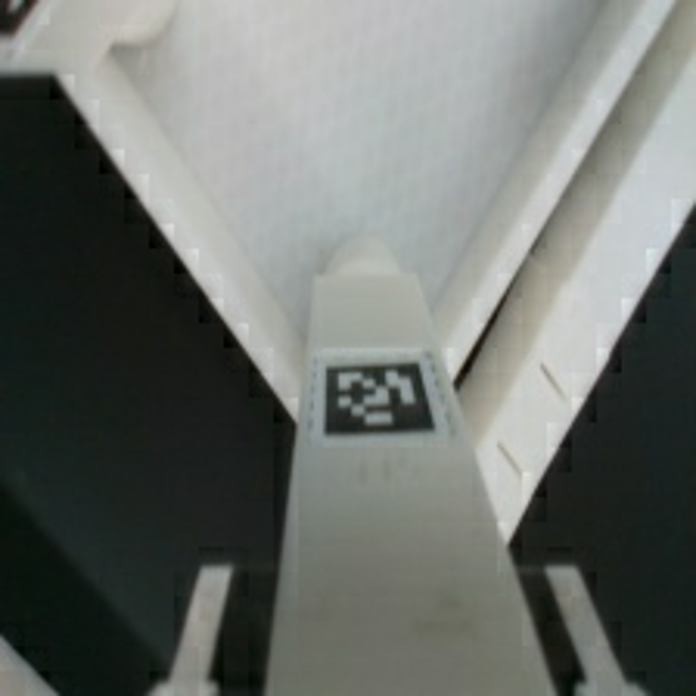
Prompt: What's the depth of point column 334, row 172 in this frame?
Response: 17.4cm

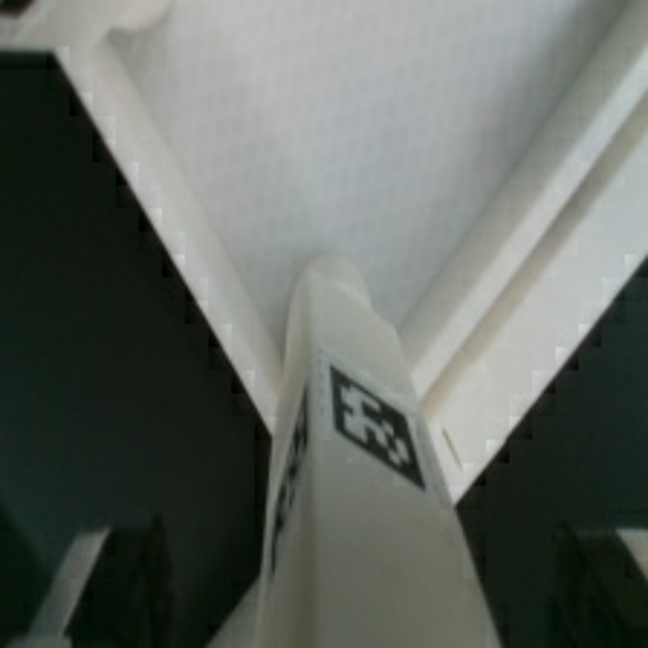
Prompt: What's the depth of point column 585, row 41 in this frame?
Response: 16.6cm

